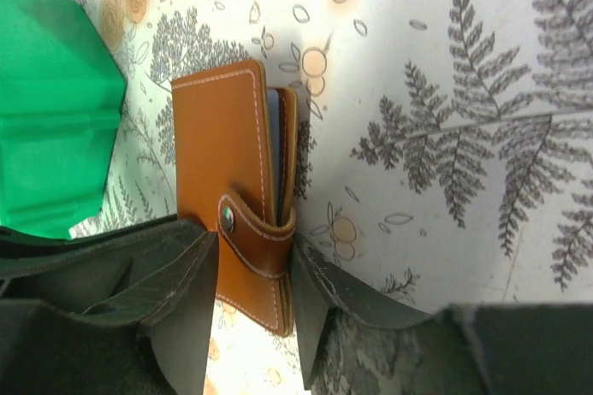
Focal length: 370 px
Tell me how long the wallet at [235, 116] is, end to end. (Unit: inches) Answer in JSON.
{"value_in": 4.1}
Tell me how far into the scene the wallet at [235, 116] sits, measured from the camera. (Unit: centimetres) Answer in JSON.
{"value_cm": 13.9}
